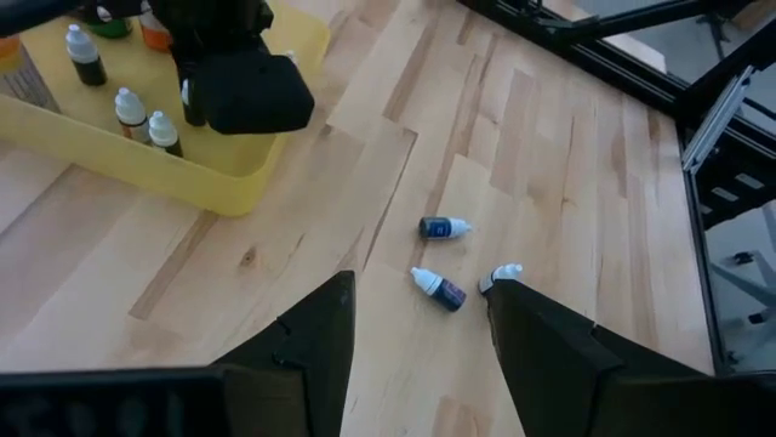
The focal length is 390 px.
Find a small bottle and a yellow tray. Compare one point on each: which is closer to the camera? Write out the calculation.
Small bottle: pixel (438, 287), depth ≈ 31.6 cm
Yellow tray: pixel (216, 180), depth ≈ 25.5 cm
Comparison: 25.5 < 31.6
Answer: yellow tray
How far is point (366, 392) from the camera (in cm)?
27.6
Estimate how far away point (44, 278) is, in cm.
24.6
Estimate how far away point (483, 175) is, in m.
0.413
